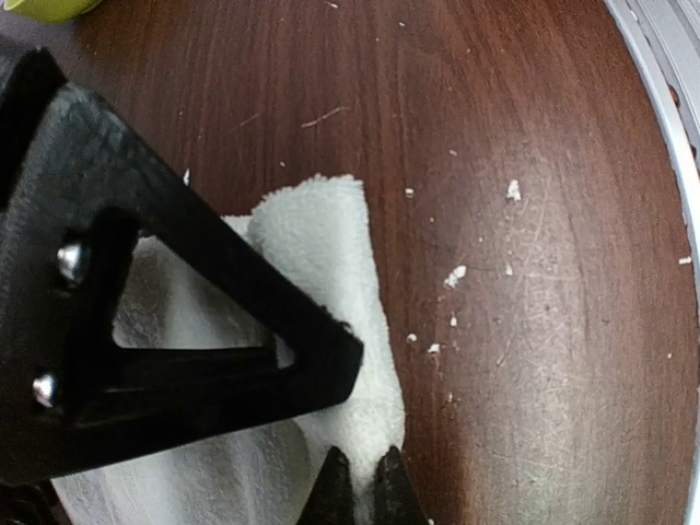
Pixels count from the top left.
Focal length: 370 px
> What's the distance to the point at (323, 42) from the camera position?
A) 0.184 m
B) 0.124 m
B
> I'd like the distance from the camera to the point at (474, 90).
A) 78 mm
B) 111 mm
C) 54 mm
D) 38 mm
B
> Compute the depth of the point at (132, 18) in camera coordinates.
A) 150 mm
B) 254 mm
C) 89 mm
A
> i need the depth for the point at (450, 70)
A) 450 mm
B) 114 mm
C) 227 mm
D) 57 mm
B
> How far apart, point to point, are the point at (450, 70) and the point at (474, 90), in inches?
0.5 in
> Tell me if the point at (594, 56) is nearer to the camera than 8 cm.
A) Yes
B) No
B
